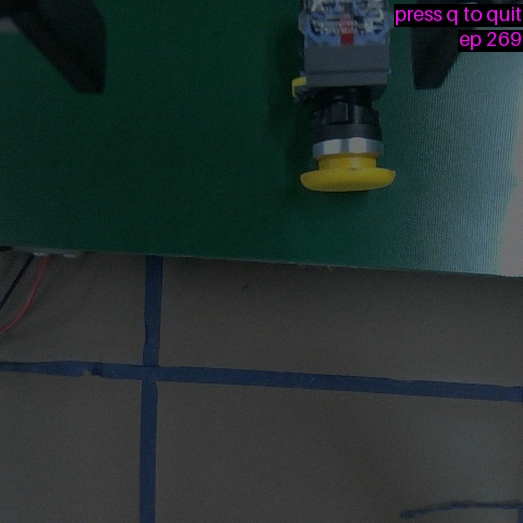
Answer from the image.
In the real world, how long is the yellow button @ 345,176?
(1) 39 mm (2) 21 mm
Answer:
1
